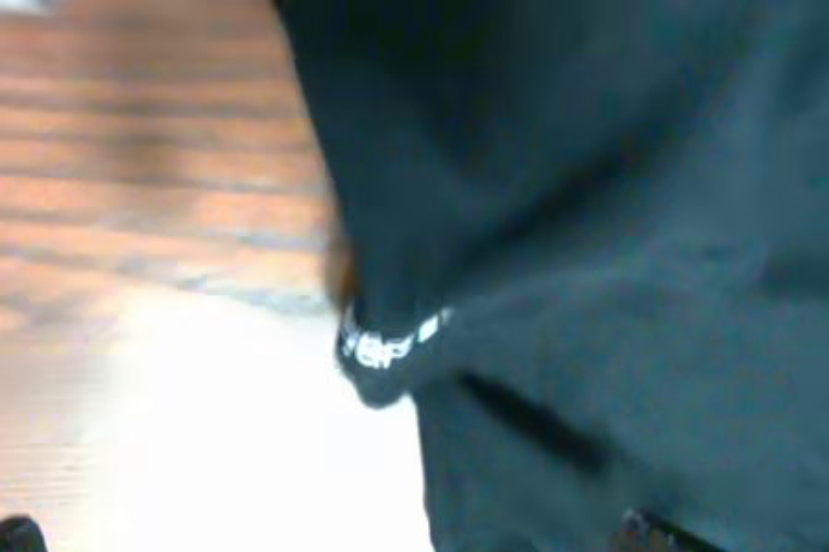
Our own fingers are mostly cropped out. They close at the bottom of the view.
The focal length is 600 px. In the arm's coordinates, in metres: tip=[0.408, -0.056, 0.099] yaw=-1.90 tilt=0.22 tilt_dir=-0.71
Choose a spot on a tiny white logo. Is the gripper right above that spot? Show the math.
Tiny white logo: pixel (392, 349)
Where the gripper would land: (301, 355)
Offset right in the picture ≈ 0.028 m
Offset up in the picture ≈ 0.003 m
Picture right, in the arm's axes = (cos(yaw), sin(yaw)) = (cos(-1.90), sin(-1.90)) = (-0.323, -0.946)
Picture up, in the arm's axes = (-sin(yaw), cos(yaw)) = (0.946, -0.323)
Move = offset right · picture right + offset up · picture up = 0.028 · (-0.323, -0.946) + 0.003 · (0.946, -0.323) = (-0.006, -0.027) m
Goal = tip + move = (0.408, -0.056) + (-0.006, -0.027) = (0.402, -0.083) m
Length of the move = √((-0.006)² + (-0.027)²) = 0.028 m
Lined up (within 0.02 m)? 0.028 ≥ 0.02, so no
